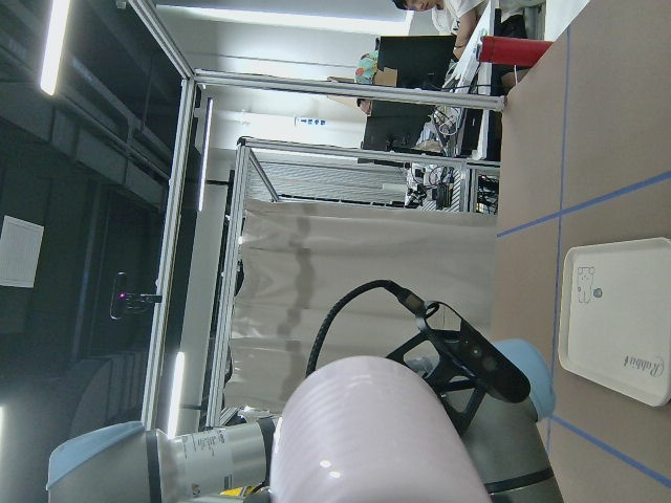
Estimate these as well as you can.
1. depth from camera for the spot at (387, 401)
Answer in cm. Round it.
26
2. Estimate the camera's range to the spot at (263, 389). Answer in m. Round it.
1.90
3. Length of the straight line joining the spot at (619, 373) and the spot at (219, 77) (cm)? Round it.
121
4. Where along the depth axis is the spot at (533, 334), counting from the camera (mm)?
1060
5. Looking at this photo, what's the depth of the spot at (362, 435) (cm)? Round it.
23
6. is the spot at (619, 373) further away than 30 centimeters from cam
Yes.
